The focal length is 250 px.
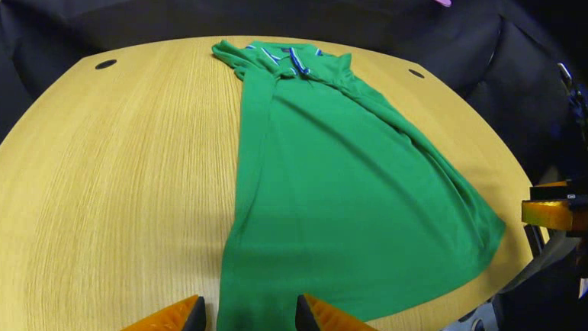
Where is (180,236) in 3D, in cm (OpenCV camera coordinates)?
(-8.9, 6.1, 16.8)

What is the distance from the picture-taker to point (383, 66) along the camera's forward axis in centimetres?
58.2

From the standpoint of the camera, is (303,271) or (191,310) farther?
(303,271)

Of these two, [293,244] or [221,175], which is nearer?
[293,244]

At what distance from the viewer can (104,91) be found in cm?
31.8

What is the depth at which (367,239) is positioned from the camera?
7.67 inches

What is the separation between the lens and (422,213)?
22.7cm

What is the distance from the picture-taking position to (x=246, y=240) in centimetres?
17.4

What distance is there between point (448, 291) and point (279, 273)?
17.0 centimetres

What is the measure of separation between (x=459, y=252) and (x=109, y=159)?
1.299ft

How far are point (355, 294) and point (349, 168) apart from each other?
141 mm

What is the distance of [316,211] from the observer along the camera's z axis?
206 millimetres

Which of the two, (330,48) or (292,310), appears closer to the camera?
(292,310)

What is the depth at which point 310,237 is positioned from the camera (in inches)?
7.35

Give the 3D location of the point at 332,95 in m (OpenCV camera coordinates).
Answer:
(0.062, -0.123, 0.361)

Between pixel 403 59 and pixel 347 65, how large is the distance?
0.414 meters

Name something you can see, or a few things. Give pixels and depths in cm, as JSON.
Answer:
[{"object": "table", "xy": [91, 200], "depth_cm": 17.0}]

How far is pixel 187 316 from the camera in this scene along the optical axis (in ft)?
0.307
